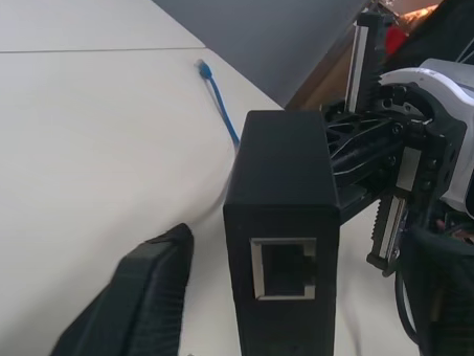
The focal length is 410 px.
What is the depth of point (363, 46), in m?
0.17
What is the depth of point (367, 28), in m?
0.16
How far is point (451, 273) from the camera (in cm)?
7.6
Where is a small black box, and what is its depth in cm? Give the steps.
Position in the image: (279, 209)
Endpoints: (229, 260), (336, 260)
Span in pixels = 336 - 229 = 107 px
True span ~ 2.2 cm
Depth = focal length * true span / span in pixels = 410 * 2.2 / 107 = 8.4 cm
